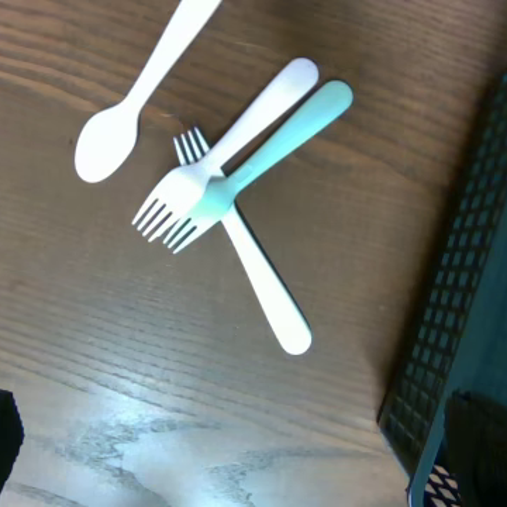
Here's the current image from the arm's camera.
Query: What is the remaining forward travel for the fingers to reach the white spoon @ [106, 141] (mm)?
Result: 226 mm.
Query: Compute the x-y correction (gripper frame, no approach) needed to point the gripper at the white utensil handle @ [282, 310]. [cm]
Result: Right 3.7 cm, down 9.6 cm.
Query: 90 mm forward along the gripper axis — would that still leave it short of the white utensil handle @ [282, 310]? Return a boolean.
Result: True
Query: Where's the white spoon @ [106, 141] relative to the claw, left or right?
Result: Left.
